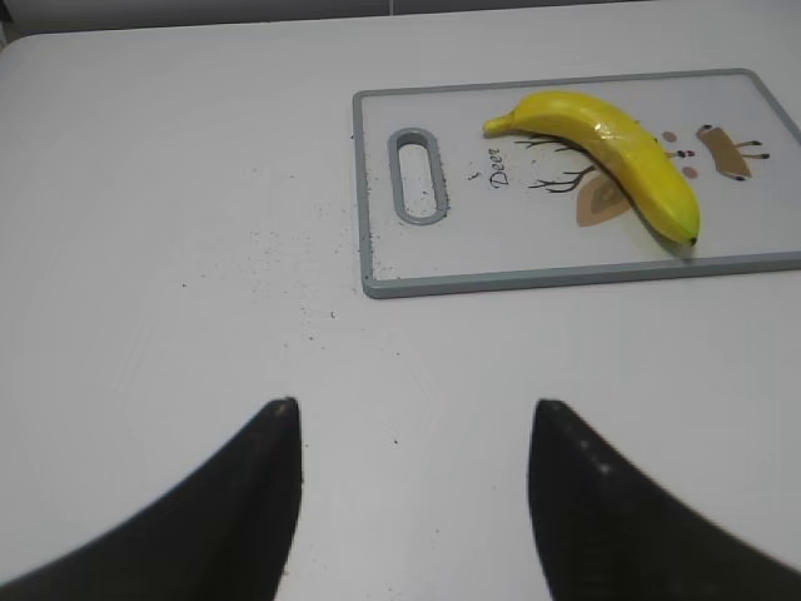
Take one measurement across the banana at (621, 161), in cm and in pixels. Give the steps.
True size ≈ 15.8 cm
Edge pixels: (520, 103), (697, 204)
Apparent size = sqrt((697 - 520)^2 + (204 - 103)^2) = 204 px
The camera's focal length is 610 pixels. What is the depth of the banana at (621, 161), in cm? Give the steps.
Depth = focal length * true size / apparent size = 610 * 15.8 / 204 = 47.2 cm
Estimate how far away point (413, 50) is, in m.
0.603
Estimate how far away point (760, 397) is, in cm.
35.7
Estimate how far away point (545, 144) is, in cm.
49.6
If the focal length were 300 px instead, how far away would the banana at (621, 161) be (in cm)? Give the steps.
Depth = focal length * true size / apparent size = 300 * 15.8 / 204 = 23.2 cm
